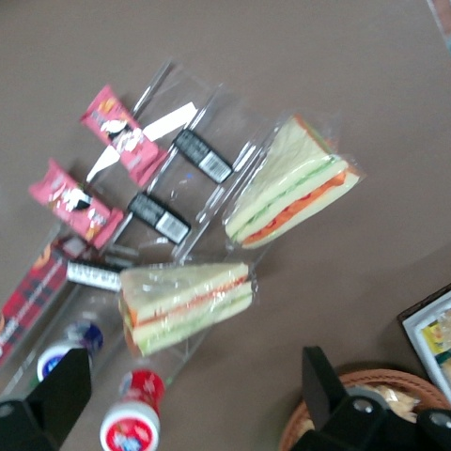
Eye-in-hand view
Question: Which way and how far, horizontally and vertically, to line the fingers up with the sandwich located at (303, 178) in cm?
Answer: right: 8.0, then up: 7.4

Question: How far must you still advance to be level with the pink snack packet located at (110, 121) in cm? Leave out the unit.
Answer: 33.1

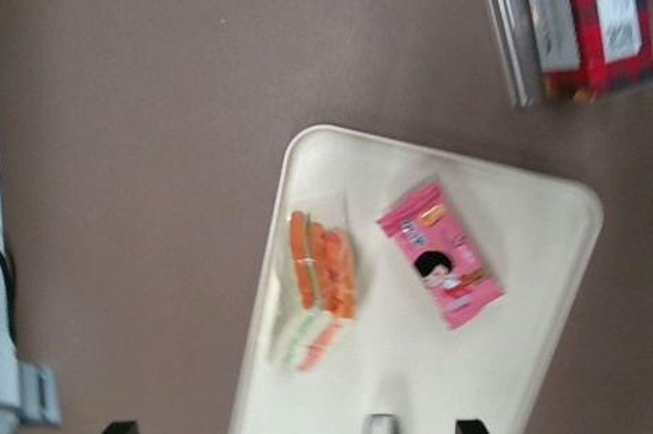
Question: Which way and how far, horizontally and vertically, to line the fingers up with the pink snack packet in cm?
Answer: right: 7.6, then up: 3.2

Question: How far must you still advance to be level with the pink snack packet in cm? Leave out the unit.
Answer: 27.9

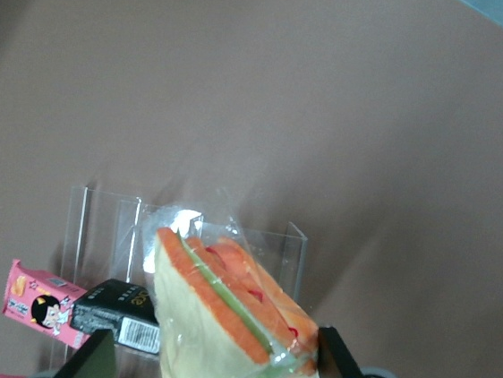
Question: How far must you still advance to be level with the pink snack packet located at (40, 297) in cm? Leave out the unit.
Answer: 17.7

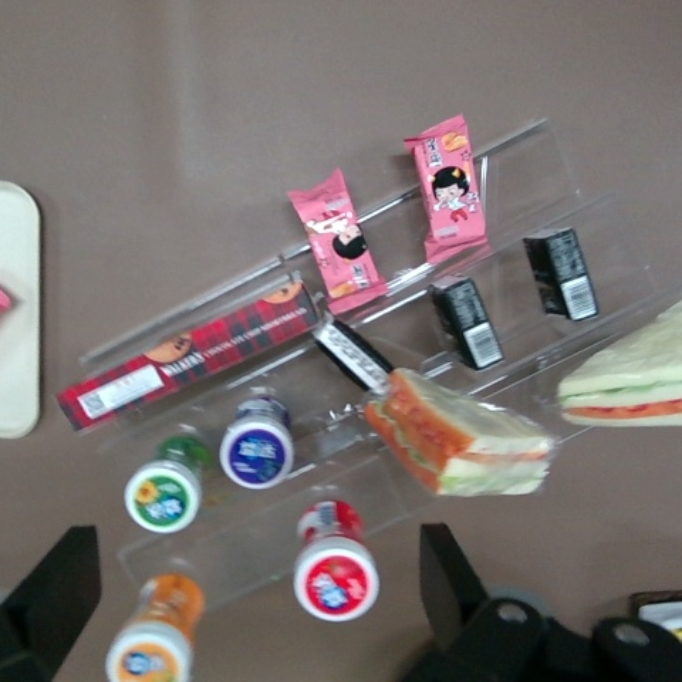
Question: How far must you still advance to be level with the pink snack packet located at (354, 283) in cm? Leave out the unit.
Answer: 36.5

